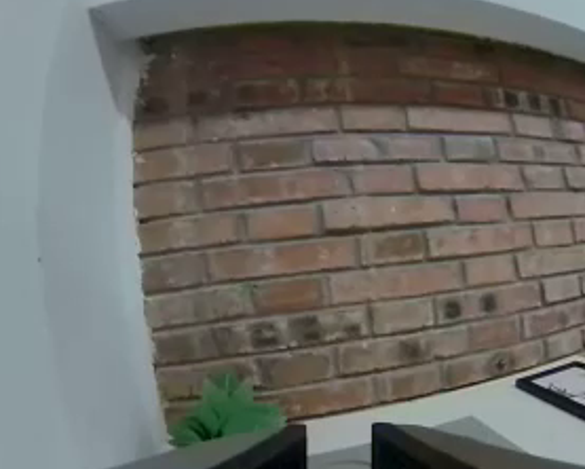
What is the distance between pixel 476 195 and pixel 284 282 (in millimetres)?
383

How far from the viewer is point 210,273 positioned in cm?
49.4

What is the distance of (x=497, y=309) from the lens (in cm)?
49.5

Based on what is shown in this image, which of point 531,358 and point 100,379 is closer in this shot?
point 100,379

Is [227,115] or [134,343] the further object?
[227,115]

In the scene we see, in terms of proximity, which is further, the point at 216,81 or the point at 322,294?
the point at 216,81

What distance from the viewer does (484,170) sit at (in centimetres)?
53.3

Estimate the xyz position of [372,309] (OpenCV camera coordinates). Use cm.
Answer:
(12.9, 12.1, 49.2)

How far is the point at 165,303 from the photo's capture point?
1.592 feet

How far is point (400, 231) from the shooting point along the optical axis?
51.5cm

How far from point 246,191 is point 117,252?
216 mm

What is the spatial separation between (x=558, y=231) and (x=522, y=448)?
46.2 centimetres

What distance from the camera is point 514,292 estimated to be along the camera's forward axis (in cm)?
50.0

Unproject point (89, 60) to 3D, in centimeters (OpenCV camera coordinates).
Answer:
(-30.2, -25.9, 41.5)

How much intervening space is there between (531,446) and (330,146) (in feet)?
1.733

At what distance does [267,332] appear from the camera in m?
0.483

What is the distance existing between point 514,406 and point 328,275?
1.180 ft

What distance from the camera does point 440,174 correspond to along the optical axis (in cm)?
52.9

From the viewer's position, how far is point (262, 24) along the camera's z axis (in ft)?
1.837

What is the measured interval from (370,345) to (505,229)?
0.339 metres

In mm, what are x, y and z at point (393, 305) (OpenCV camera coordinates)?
(166, 116, 493)
